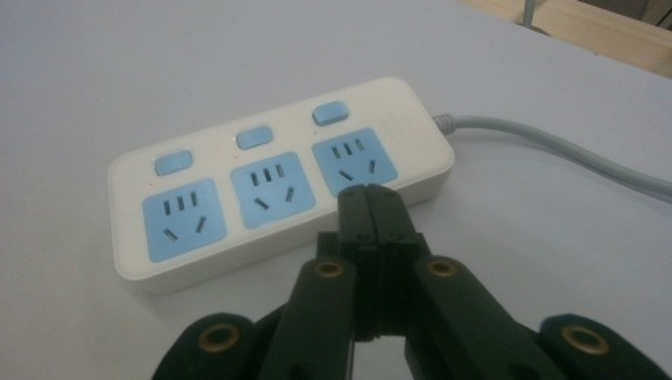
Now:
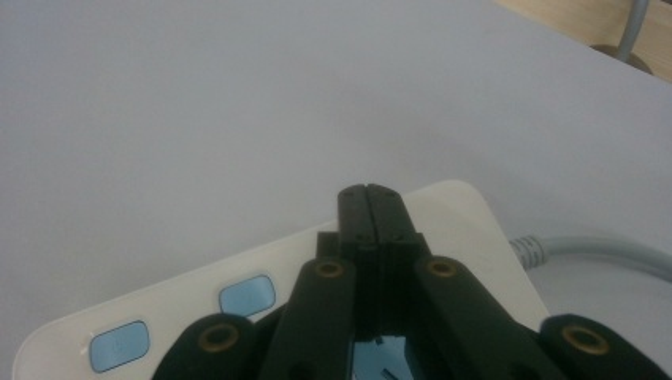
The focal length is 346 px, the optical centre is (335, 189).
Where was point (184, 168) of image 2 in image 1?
[211, 91]
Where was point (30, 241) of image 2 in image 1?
[104, 134]
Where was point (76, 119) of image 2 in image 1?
[134, 64]
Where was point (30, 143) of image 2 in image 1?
[103, 78]
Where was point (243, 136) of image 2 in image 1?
[252, 73]
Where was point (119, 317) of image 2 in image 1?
[173, 148]
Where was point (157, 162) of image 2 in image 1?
[192, 88]
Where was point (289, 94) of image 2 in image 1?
[285, 48]
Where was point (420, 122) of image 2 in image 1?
[378, 64]
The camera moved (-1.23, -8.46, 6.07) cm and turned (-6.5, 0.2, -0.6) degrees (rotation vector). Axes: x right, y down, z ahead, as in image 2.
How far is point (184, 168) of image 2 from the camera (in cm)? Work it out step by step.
Match in image 1: (211, 91)
Lens distortion: small
Corrected for the turn = (211, 91) rotated by (6.5, -0.2, 0.6) degrees = (206, 45)
Shift in y = 45 − 168 = -123 px
Pixels from centre = 45 − 189 = -144 px
Depth = (focal length × move down − pixels from centre × move ahead) / shift = (346 × (-8.46) − (-144) × 6.07) / (-123) = (-2927.16 − (-874.08)) / (-123) = -2053.08 / (-123) = 16.7 cm
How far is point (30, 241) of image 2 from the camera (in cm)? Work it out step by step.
Match in image 1: (104, 134)
Lens distortion: small
Corrected for the turn = (104, 134) rotated by (6.5, -0.2, 0.6) degrees = (97, 90)
Shift in y = 90 − 241 = -151 px
Pixels from centre = 90 − 189 = -99 px
Depth = (focal length × move down − pixels from centre × move ahead) / shift = (346 × (-8.46) − (-99) × 6.07) / (-151) = (-2927.16 − (-600.93)) / (-151) = -2326.23 / (-151) = 15.4 cm
